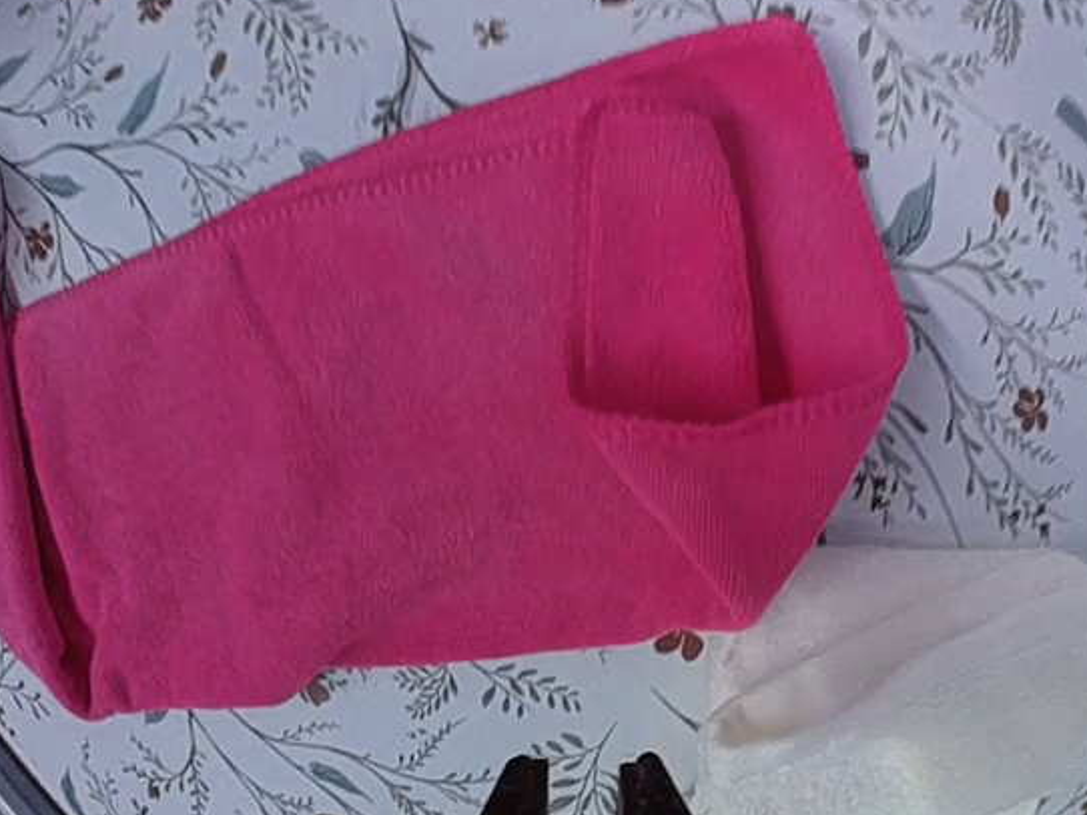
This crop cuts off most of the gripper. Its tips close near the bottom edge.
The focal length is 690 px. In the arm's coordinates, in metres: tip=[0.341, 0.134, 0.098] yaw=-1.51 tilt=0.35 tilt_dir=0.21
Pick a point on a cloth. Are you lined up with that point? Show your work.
Cloth: at (915, 695)
Going straight down, the gripper lands at: (597, 590)
Gap right in the picture ≈ 0.078 m
Gap up in the picture ≈ -0.019 m
Picture right, in the arm's axes = (cos(yaw), sin(yaw)) = (cos(-1.51), sin(-1.51)) = (0.061, -0.998)
Picture up, in the arm's axes = (-sin(yaw), cos(yaw)) = (0.998, 0.061)
Move = gap right × picture right + gap up × picture up = 0.078 × (0.061, -0.998) + (-0.019) × (0.998, 0.061) = (-0.014, -0.079) m
Target = tip + move = (0.341, 0.134) + (-0.014, -0.079) = (0.327, 0.055) m
Distance to move = √((-0.014)² + (-0.079)²) = 0.080 m
Lined up (within 0.02 m)? 0.080 ≥ 0.02, so no
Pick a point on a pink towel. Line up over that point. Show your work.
Pink towel: at (526, 380)
Going straight down, the gripper lands at: (597, 590)
Gap right in the picture ≈ -0.017 m
Gap up in the picture ≈ 0.058 m
Picture right, in the arm's axes = (cos(yaw), sin(yaw)) = (cos(-1.51), sin(-1.51)) = (0.061, -0.998)
Picture up, in the arm's axes = (-sin(yaw), cos(yaw)) = (0.998, 0.061)
Move = gap right × picture right + gap up × picture up = -0.017 × (0.061, -0.998) + 0.058 × (0.998, 0.061) = (0.057, 0.021) m
Target = tip + move = (0.341, 0.134) + (0.057, 0.021) = (0.398, 0.155) m
Distance to move = √(0.057² + 0.021²) = 0.061 m
Lined up before the move (within 0.02 m)? 0.061 ≥ 0.02, so no
